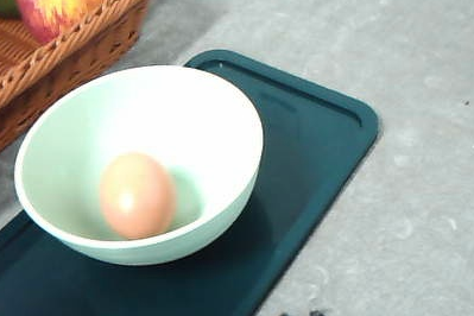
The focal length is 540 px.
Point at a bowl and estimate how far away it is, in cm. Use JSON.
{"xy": [177, 114], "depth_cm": 33.6}
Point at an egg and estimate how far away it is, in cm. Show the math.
Position in the image: (138, 197)
Endpoints: (100, 196), (175, 196)
Apparent size = 175 - 100 = 75 px
Real size ≈ 4.1 cm
Depth = focal length · real size / apparent size = 540 · 4.1 / 75 = 29.5 cm
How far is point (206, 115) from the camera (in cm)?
32.9
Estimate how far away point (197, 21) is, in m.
0.47
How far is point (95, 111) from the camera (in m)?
0.32
